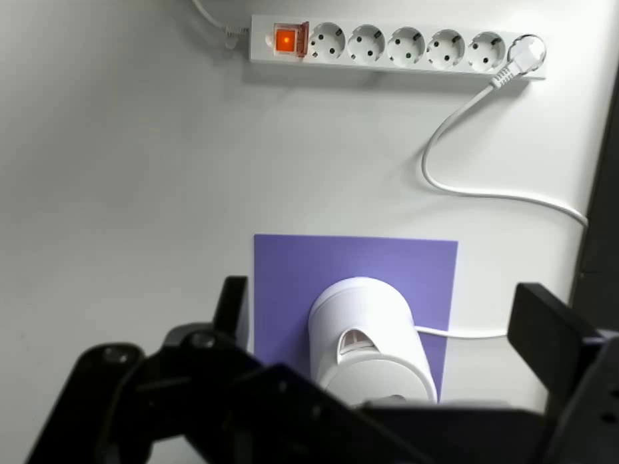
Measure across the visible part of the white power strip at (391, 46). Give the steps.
Real size ≈ 27.8 cm
Edge pixels: (249, 37), (507, 54)
Size in the image = √((507 - 249)² + (54 - 37)²) = 259 px
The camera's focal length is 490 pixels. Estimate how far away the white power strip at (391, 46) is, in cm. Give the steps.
Depth = focal length × real size / size in the image = 490 × 27.8 / 259 = 52.6 cm
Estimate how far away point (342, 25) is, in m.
0.524
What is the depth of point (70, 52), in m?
0.575
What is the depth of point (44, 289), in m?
0.666
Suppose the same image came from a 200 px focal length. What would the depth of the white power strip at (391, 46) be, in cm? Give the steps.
Depth = focal length × real size / size in the image = 200 × 27.8 / 259 = 21.5 cm
